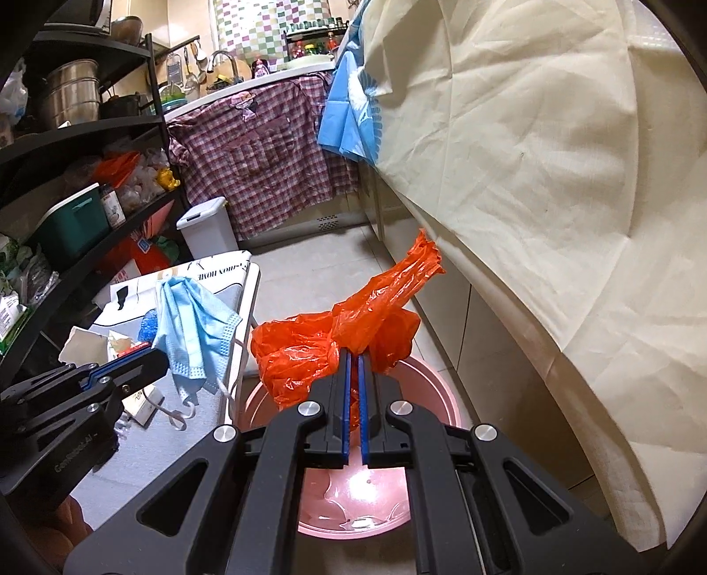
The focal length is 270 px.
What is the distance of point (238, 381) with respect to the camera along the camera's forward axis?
0.292 metres

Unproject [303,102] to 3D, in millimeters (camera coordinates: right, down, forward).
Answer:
(-207, -784, 930)

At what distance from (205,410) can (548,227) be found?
1.109ft

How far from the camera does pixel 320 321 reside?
158mm

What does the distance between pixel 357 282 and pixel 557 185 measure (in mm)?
861

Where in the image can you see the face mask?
(194, 327)

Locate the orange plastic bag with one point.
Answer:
(327,349)

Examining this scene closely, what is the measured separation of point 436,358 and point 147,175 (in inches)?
51.95

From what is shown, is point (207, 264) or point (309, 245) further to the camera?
point (309, 245)

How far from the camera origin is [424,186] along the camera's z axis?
0.286 metres

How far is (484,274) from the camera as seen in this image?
19.1 cm

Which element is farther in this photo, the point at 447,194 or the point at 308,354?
the point at 447,194

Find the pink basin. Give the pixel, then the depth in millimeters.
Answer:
(435, 389), 292 millimeters

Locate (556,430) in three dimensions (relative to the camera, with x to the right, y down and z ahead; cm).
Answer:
(20.2, 14.0, 18.5)

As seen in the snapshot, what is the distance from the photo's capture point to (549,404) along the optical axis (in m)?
0.201

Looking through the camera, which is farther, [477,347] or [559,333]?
[477,347]

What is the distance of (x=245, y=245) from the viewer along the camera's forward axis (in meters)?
1.271

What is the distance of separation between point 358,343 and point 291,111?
3.822ft

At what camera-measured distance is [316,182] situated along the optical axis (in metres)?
1.127

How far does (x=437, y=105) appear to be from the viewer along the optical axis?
22.2 cm
